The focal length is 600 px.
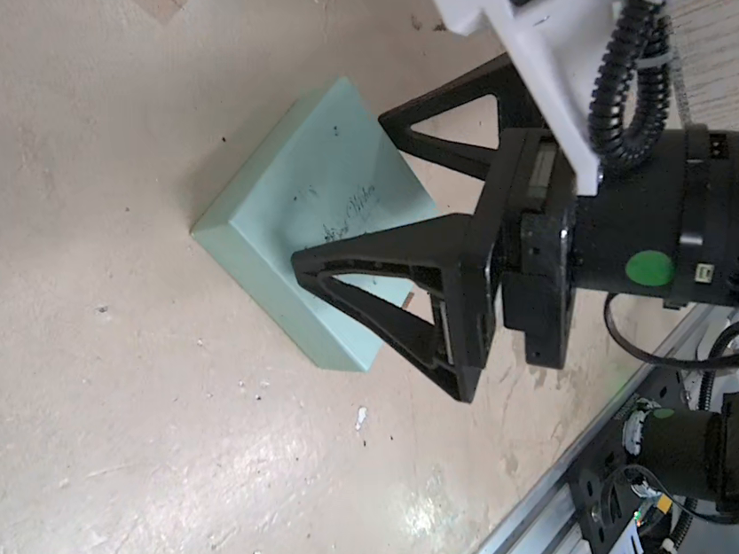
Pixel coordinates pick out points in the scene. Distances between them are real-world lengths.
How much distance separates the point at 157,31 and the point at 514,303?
17.5cm

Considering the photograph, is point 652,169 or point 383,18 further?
point 383,18

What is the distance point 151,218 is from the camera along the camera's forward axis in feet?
0.777

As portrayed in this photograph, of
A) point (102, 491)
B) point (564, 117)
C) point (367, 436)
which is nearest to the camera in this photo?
point (564, 117)

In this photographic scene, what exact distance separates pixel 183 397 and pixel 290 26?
168 millimetres

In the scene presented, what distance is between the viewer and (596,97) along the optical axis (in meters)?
0.168

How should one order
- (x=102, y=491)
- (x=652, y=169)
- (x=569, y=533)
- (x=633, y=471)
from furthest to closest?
(x=633, y=471), (x=569, y=533), (x=102, y=491), (x=652, y=169)

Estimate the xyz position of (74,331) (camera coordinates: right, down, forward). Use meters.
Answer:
(-0.105, 0.018, 0.218)

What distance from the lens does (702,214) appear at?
189 mm

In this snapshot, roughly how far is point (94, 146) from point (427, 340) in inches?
5.60

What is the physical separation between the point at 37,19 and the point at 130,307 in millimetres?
103

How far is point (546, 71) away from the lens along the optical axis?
6.69 inches

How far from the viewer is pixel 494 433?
1.214 ft

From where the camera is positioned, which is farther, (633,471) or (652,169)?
(633,471)

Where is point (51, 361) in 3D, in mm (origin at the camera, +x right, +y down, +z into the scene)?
(-111, 27, 213)

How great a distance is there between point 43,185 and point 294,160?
0.091m

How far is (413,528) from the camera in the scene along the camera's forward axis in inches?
12.74

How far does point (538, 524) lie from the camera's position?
0.397 m

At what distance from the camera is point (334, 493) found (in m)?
0.290

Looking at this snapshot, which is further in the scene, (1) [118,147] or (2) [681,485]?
(2) [681,485]

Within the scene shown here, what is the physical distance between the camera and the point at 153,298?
23.7 cm

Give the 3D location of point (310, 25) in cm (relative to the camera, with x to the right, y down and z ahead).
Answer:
(-3.0, -11.8, 29.2)

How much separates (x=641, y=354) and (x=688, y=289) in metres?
0.305
